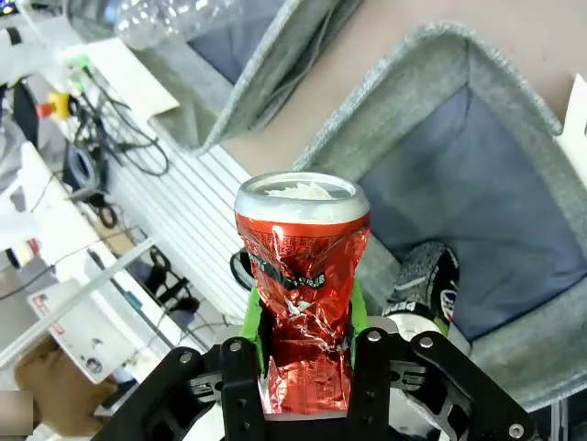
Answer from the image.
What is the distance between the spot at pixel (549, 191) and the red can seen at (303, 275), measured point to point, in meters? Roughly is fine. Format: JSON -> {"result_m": 0.23}
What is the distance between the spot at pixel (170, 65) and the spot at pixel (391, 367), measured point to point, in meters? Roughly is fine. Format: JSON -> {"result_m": 0.35}
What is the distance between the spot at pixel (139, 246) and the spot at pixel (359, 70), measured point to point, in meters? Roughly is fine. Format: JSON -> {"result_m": 0.70}
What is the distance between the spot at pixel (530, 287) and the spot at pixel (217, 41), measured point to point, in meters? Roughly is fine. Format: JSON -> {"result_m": 0.39}
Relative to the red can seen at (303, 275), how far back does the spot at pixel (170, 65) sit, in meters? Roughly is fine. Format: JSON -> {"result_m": 0.20}
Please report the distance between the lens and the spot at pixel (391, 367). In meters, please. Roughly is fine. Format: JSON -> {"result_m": 0.11}
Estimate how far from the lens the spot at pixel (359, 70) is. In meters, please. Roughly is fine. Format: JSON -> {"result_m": 0.26}
